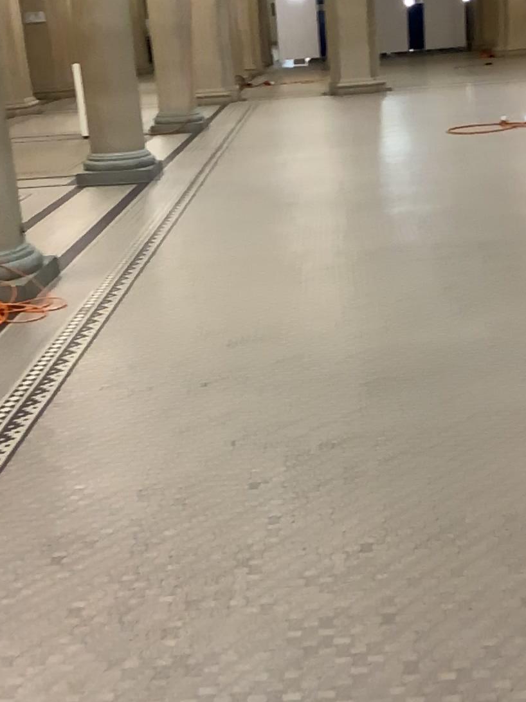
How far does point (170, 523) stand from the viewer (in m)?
3.19

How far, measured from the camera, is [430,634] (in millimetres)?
2526

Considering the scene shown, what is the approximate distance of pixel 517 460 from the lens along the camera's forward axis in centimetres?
339

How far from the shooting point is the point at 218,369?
4.47 meters

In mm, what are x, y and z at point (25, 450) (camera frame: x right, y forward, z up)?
(-861, 3808, -360)

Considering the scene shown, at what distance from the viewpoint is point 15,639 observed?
2.70 m

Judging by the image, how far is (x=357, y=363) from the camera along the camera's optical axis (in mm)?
4392

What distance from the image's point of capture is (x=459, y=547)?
2.89 m

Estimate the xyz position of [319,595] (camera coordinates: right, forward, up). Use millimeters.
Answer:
(150, 2736, -641)

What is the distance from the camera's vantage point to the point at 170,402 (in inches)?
163

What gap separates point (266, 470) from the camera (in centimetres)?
348
